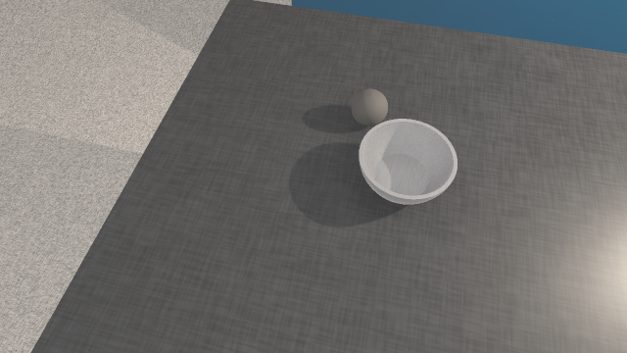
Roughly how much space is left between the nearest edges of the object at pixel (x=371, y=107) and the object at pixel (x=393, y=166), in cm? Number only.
2.0
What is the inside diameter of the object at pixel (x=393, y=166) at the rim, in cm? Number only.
8.5
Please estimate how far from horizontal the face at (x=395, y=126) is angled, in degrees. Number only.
77
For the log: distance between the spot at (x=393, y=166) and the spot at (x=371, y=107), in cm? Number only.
6.5
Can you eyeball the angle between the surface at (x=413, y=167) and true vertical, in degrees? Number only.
90
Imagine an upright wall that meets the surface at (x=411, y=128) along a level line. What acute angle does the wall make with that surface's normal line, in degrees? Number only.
77
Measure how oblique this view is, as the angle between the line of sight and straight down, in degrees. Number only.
32
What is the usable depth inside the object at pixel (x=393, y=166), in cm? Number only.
3.5
